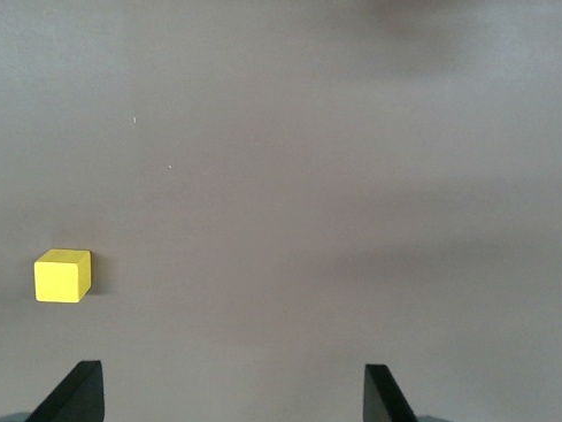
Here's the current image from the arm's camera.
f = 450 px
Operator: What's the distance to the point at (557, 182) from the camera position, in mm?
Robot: about 585 mm
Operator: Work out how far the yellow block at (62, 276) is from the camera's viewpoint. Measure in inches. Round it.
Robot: about 20 in
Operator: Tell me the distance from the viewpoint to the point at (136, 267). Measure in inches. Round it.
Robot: about 22 in
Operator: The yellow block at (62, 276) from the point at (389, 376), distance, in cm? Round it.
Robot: about 46 cm
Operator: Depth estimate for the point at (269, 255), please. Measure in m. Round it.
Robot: about 0.57 m
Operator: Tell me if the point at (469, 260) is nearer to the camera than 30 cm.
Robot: nope
